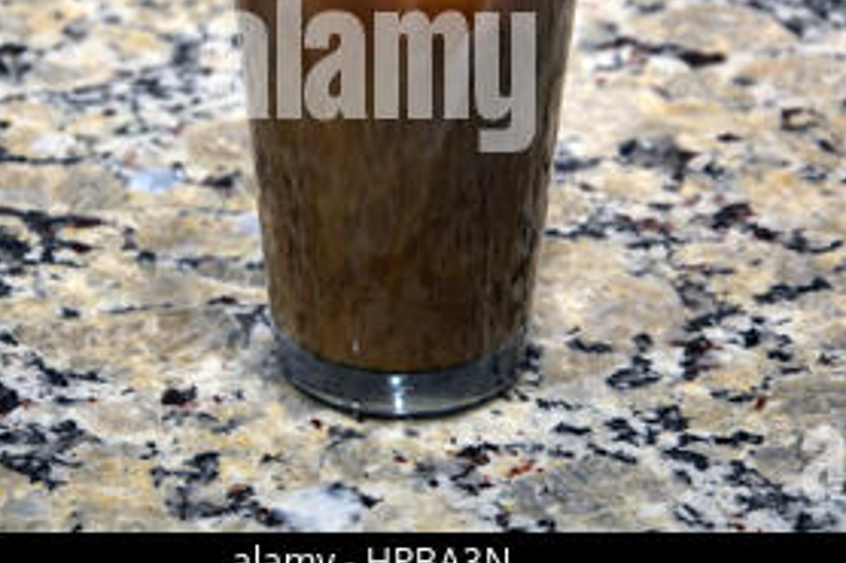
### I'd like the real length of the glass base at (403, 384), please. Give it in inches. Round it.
2 inches

